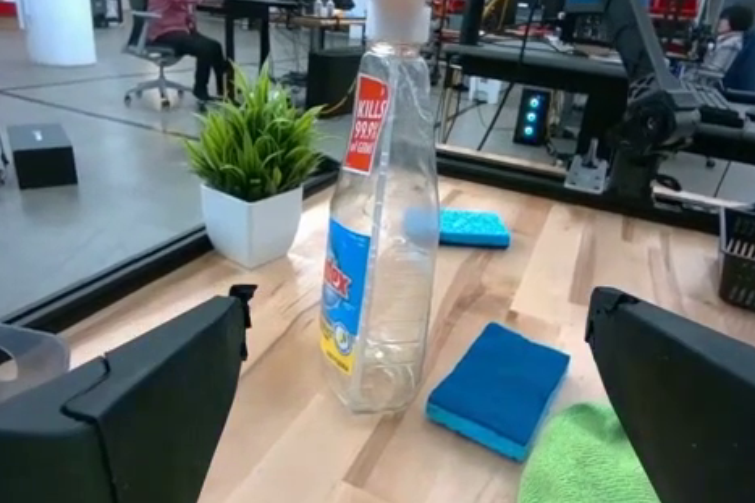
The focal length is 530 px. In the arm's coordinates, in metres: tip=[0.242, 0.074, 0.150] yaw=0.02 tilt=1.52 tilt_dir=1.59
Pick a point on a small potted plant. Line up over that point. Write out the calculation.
Small potted plant: pixel (256, 165)
Spot straight below the gripper: below the image
Gap right in the image ≈ -0.102 m
Gap up in the image ≈ 0.318 m
Image right, in the arm's axes = (cos(yaw), sin(yaw)) = (cos(0.02), sin(0.02)) = (1.000, 0.020)
Image up, in the arm's axes = (-sin(yaw), cos(yaw)) = (-0.020, 1.000)
Move = gap right × image right + gap up × image up = -0.102 × (1.000, 0.020) + 0.318 × (-0.020, 1.000) = (-0.108, 0.316) m
Target = tip + move = (0.242, 0.074) + (-0.108, 0.316) = (0.134, 0.390) m
Distance to move = √((-0.108)² + 0.316²) = 0.334 m
Already lined up (within 0.02 m)? 0.334 ≥ 0.02, so no
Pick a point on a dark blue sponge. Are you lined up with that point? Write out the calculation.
Dark blue sponge: pixel (500, 388)
Spot straight below the gripper: below the image
Gap right in the image ≈ 0.081 m
Gap up in the image ≈ 0.166 m
Image right, in the arm's axes = (cos(yaw), sin(yaw)) = (cos(0.02), sin(0.02)) = (1.000, 0.020)
Image up, in the arm's axes = (-sin(yaw), cos(yaw)) = (-0.020, 1.000)
Move = gap right × image right + gap up × image up = 0.081 × (1.000, 0.020) + 0.166 × (-0.020, 1.000) = (0.078, 0.168) m
Target = tip + move = (0.242, 0.074) + (0.078, 0.168) = (0.320, 0.242) m
Distance to move = √(0.078² + 0.168²) = 0.185 m
Lined up (within 0.02 m)? 0.185 ≥ 0.02, so no
